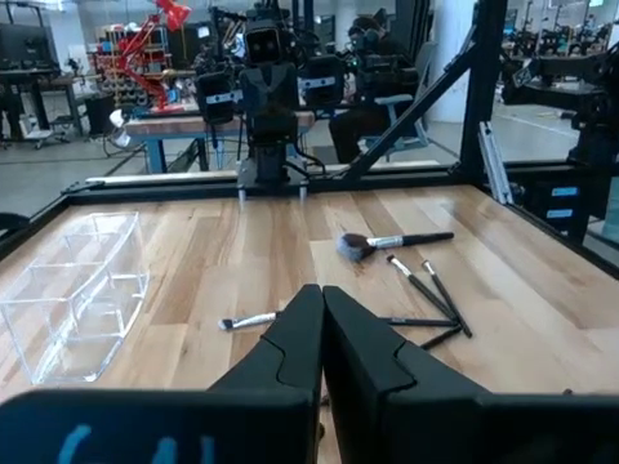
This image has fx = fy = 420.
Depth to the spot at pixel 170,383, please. Around 32.3 cm.
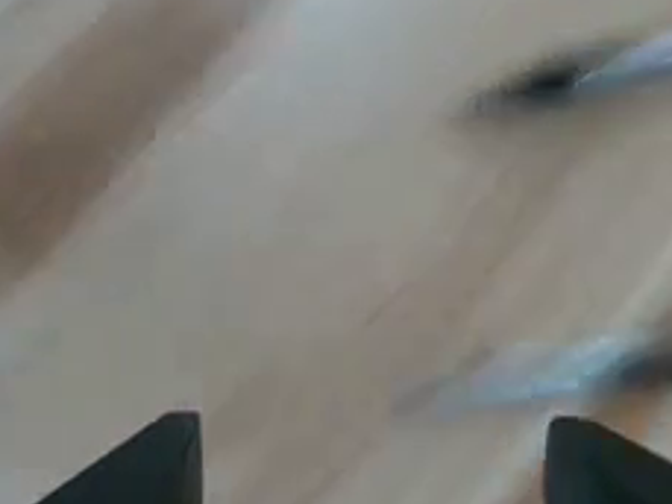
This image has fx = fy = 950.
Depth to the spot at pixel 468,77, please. Around 16.2 cm.
